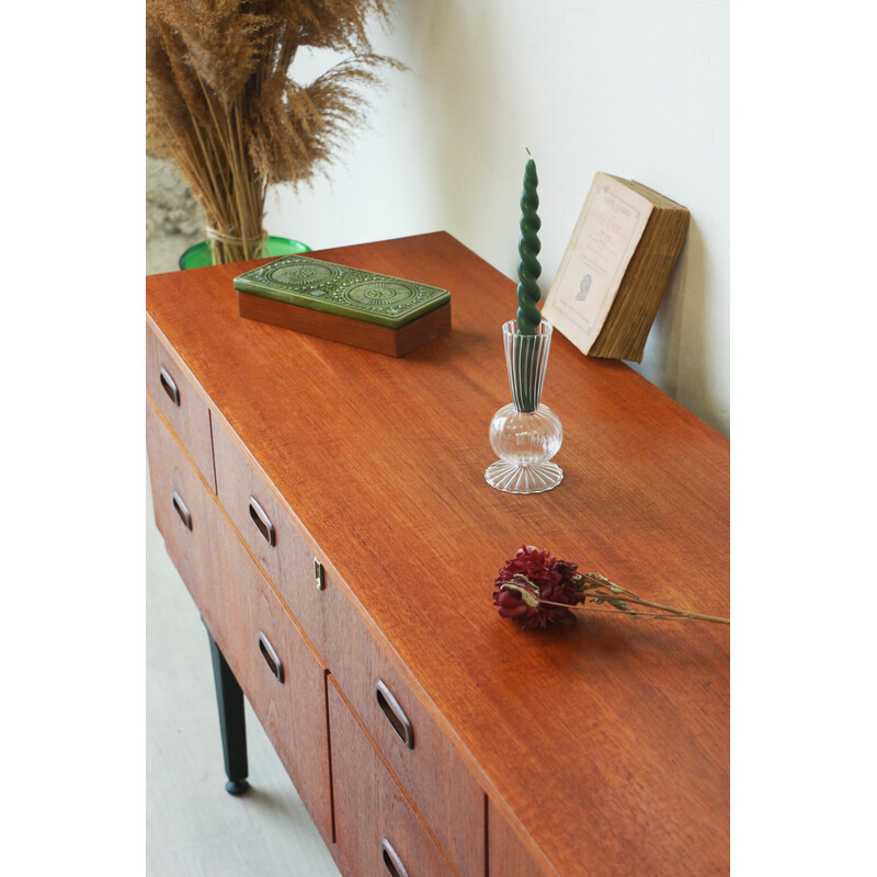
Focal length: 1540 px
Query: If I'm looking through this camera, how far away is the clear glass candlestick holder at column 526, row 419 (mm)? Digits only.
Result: 1296
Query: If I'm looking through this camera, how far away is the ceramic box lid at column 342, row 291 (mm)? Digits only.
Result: 1576
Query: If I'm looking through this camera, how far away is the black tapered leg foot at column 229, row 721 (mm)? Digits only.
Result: 1780
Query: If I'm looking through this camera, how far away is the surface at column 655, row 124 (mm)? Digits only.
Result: 1452
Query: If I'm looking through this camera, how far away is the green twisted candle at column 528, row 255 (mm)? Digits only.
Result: 1245
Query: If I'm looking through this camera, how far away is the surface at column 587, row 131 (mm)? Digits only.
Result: 1564
